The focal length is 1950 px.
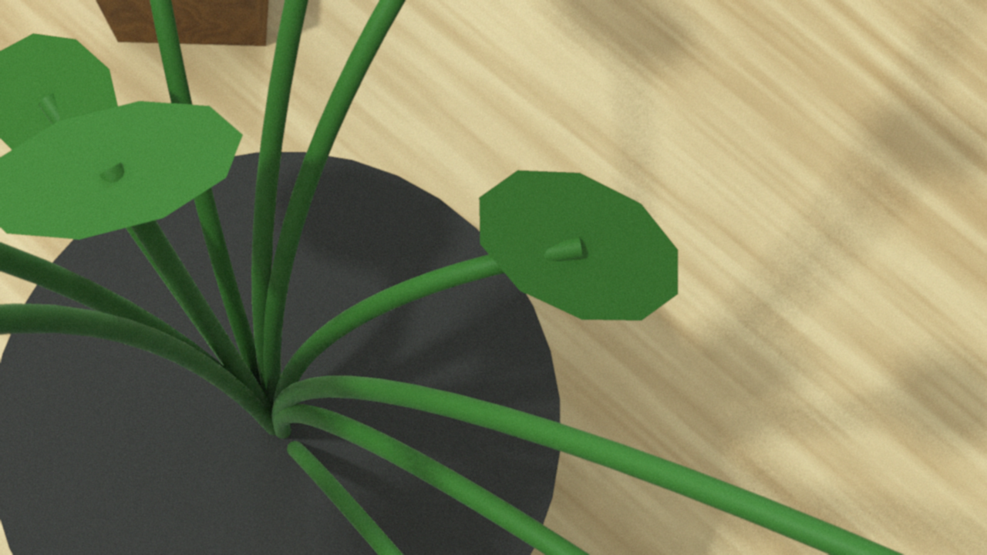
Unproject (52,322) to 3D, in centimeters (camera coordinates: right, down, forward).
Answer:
(-6.0, 0.6, 26.7)

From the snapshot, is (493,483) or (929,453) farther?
(929,453)

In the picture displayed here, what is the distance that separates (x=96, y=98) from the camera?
35.0cm

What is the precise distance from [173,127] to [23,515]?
0.187m

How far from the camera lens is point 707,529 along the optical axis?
0.589 metres

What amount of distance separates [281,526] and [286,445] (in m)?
0.019

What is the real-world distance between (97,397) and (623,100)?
0.720 feet

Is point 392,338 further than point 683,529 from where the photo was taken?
No

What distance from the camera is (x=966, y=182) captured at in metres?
0.614

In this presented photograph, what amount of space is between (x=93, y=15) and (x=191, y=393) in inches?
7.84

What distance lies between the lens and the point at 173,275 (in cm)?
33.4

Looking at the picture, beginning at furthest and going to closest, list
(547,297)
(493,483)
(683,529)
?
(683,529) > (493,483) > (547,297)

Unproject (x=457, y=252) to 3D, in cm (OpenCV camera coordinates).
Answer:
(-0.9, -0.6, 48.0)

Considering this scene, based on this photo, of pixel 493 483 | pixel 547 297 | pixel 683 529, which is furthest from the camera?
pixel 683 529

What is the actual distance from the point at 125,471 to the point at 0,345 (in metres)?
0.151

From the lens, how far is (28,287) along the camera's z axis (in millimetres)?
606

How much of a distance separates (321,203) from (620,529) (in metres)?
0.163

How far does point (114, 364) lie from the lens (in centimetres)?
47.4

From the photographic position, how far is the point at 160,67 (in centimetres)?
62.3

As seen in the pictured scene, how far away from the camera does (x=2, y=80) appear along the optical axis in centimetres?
36.9

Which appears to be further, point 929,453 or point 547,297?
point 929,453

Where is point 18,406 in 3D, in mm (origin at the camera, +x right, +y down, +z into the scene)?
(-115, 31, 471)

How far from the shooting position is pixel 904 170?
0.615m
